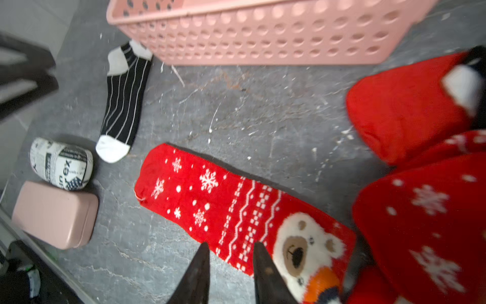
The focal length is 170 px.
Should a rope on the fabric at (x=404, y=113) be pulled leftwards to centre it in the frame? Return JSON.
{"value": "yes"}

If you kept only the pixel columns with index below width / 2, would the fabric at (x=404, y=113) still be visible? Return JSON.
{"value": "no"}

